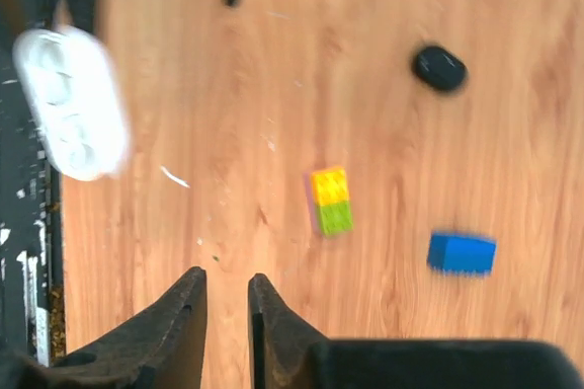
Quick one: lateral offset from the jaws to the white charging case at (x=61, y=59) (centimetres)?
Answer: left 7.5 cm
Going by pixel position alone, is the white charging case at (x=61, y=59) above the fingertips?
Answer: yes
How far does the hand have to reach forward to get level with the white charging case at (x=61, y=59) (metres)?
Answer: roughly 0.096 m
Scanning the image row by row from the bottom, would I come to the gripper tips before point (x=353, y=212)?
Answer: yes
